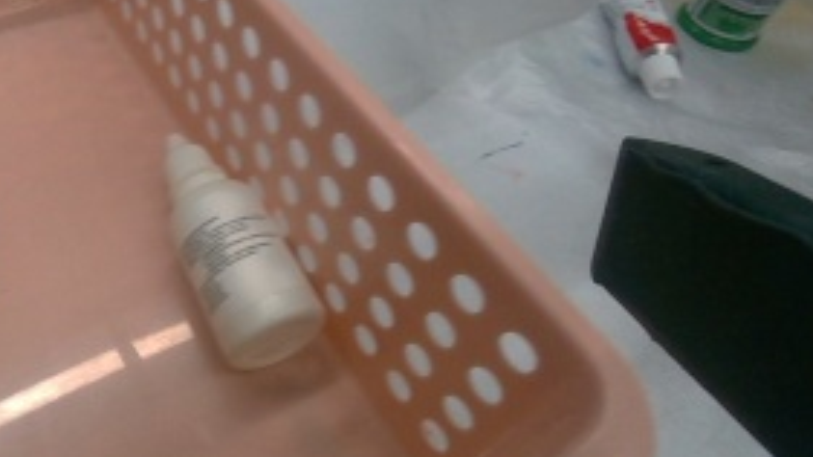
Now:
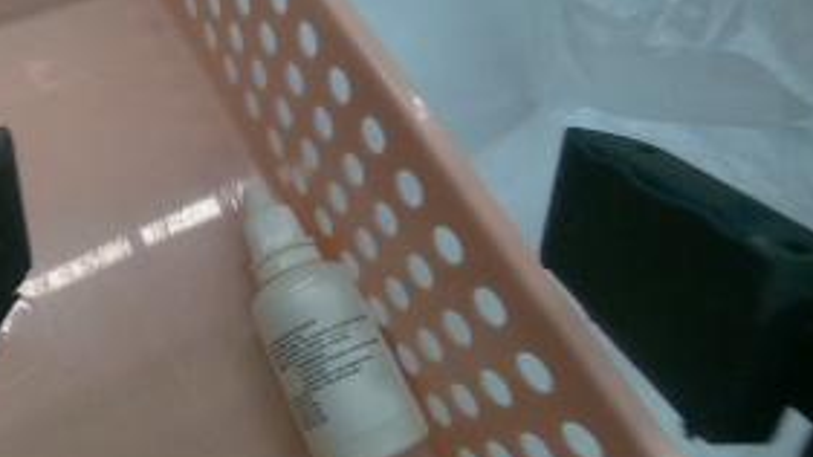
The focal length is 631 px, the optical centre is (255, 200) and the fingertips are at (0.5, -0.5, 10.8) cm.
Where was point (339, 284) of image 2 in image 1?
[242, 195]
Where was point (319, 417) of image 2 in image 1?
[220, 296]
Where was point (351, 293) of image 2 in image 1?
[254, 203]
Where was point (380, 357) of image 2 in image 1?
[276, 246]
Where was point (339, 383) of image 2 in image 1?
[237, 263]
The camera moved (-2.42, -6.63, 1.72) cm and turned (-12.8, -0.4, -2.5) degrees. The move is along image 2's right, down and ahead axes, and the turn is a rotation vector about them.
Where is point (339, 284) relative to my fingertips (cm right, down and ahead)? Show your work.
Same point in image 1: (242, 195)
Lens distortion: small
Corrected for the turn = (242, 195) rotated by (12.8, 0.4, 2.5) degrees = (250, 51)
Shift in y = 51 - 284 = -233 px
Pixels from centre = 51 - 200 = -149 px
Depth = (focal length * move down - pixels from centre * move ahead) / shift = (631 * (-6.63) - (-149) * 1.72) / (-233) = (-4183.53 - (-256.28)) / (-233) = -3927.25 / (-233) = 16.9 cm
Right of the camera = (x - centre x) * depth / focal length = (339 - 255) * 16.9 / 631 = 2.2 cm
Down from the camera = (y - centre y) * depth / focal length = (284 - 200) * 16.9 / 631 = 2.2 cm
From the fingertips = (right, down, depth) - fingertips = (2.2, 2.2, 16.9) - (0.5, -0.5, 10.8) = (1.7, 2.7, 6.1) cm
Between the fingers? no
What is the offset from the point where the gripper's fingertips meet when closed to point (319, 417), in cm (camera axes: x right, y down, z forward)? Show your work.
Same point in image 1: (220, 296)
Lens distortion: small
Corrected for the turn = (220, 296) rotated by (12.8, 0.4, 2.5) degrees = (224, 153)
Shift in y = 153 - 417 = -264 px
Pixels from centre = 153 - 200 = -47 px
Depth = (focal length * move down - pixels from centre * move ahead) / shift = (631 * (-6.63) - (-47) * 1.72) / (-264) = (-4183.53 - (-80.84)) / (-264) = -4102.69 / (-264) = 15.5 cm
Right of the camera = (x - centre x) * depth / focal length = (319 - 255) * 15.5 / 631 = 1.6 cm
Down from the camera = (y - centre y) * depth / focal length = (417 - 200) * 15.5 / 631 = 5.3 cm
From the fingertips = (right, down, depth) - fingertips = (1.6, 5.3, 15.5) - (0.5, -0.5, 10.8) = (1.1, 5.8, 4.7) cm
Between the fingers? no
